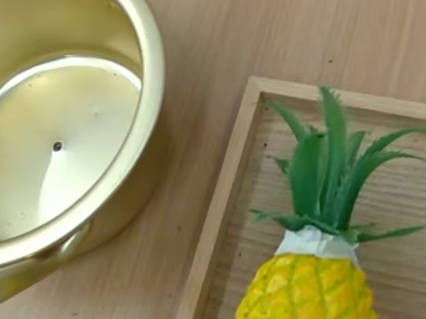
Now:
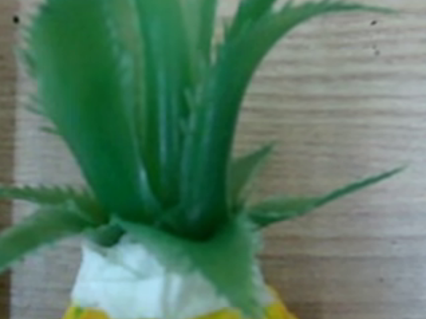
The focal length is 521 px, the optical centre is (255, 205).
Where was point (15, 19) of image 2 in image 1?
[265, 144]
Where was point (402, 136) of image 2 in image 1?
out of view
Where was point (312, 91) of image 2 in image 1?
[402, 202]
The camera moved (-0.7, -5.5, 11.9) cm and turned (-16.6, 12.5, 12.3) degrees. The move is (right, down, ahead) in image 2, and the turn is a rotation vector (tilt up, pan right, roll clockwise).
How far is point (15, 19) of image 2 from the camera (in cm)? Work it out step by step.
In image 1: (265, 144)
Lens distortion: small
Corrected for the turn = (265, 144) rotated by (16.6, -12.5, -12.3) degrees = (114, -10)
Parallax in x = 114 − 15 = 99 px
Pixels from centre = 114 − 255 = -141 px
Depth = (focal length × move right − pixels from centre × move ahead) / parallax = (521 × (-0.7) − (-141) × 11.9) / 99 = (-364.7 − (-1677.9)) / 99 = 1313.2 / 99 = 13.3 cm
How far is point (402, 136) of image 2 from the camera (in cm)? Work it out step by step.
In image 1: out of view, so can't triangulate
Depth ≈ 13.0 cm
